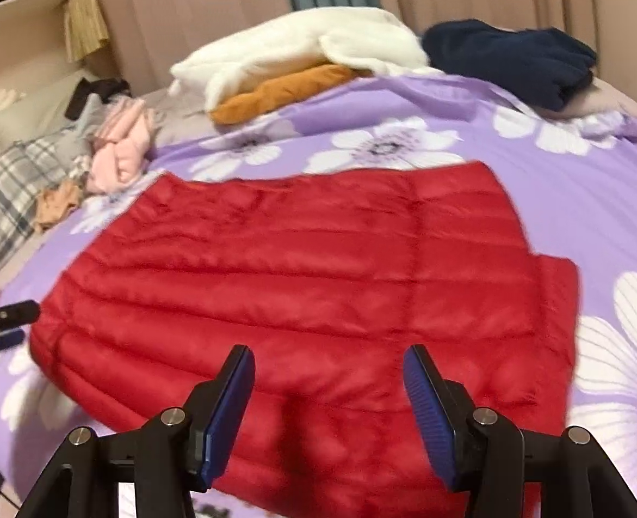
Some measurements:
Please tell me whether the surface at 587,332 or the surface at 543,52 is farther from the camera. the surface at 543,52
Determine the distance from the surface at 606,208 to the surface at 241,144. 63.7 cm
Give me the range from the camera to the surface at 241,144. 66.6 cm
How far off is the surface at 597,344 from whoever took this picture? 18.2 cm
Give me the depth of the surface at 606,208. 26.8 cm
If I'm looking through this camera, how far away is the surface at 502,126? 45.0 cm
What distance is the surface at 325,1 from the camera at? 103.0 cm
